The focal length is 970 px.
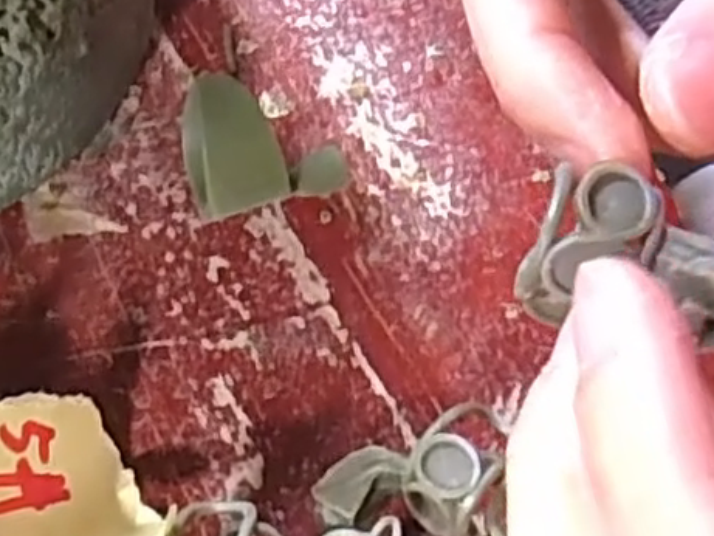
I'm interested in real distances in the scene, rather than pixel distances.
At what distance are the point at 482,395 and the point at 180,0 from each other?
0.105 metres

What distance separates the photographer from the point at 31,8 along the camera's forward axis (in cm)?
15.7

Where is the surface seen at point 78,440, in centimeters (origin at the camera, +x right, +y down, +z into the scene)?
(-4.5, 2.8, 15.8)

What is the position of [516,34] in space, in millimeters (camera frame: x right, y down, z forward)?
(21, -31, 129)

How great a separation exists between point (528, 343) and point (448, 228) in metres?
0.027

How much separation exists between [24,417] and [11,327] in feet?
0.097

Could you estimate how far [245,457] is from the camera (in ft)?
0.557

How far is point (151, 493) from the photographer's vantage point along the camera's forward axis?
0.543 ft

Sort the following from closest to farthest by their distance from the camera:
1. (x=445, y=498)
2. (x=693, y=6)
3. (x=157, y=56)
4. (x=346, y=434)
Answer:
1. (x=693, y=6)
2. (x=445, y=498)
3. (x=346, y=434)
4. (x=157, y=56)

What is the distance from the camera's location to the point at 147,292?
0.179m

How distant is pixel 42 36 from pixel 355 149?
0.068m

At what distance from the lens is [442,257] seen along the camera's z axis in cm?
19.1

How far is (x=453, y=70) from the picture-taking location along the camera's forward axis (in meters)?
0.210

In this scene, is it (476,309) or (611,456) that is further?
(476,309)

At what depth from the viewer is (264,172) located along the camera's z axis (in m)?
0.175

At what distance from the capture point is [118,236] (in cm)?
18.3

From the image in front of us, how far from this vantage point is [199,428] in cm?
17.1

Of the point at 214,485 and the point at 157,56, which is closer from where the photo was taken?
the point at 214,485

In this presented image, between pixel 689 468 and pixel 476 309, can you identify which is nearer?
pixel 689 468

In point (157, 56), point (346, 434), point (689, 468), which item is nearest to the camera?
point (689, 468)

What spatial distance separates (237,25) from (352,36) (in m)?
0.025

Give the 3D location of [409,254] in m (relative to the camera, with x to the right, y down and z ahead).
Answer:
(0.010, -0.003, 0.190)

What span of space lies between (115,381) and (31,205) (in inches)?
1.54
